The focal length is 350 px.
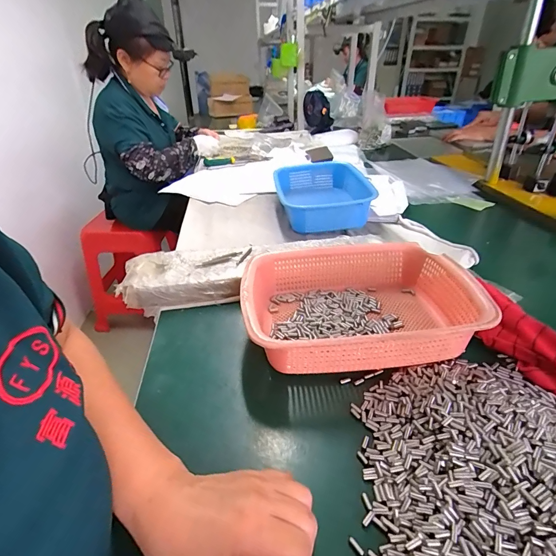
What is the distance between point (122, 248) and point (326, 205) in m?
1.046

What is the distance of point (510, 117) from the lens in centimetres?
90.3

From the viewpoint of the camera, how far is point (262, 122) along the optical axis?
70.01 inches

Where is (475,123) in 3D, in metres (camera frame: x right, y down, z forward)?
(0.870, -0.685, 1.537)

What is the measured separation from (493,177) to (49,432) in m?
1.114

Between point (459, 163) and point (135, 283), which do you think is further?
point (459, 163)

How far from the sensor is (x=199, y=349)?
1.522 ft

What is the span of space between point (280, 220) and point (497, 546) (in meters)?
0.670

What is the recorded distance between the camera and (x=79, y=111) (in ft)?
5.660

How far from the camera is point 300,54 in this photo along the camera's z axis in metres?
1.360

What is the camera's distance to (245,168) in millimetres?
1157

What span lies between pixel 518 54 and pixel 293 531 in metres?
1.041

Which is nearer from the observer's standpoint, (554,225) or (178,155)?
(554,225)

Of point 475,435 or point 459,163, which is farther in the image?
point 459,163

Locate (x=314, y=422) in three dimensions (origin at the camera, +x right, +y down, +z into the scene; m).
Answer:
(0.039, 0.156, 0.374)

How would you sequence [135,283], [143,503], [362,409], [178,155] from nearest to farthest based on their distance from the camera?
[143,503] < [362,409] < [135,283] < [178,155]

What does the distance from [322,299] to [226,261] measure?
0.558 feet

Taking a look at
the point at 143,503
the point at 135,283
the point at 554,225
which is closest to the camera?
the point at 143,503

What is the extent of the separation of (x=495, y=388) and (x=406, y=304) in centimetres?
17.3

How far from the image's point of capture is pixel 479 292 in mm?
430

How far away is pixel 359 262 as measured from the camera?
55.2 centimetres

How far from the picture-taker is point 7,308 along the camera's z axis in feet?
0.644

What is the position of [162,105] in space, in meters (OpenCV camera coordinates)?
(-0.423, -0.635, 1.278)
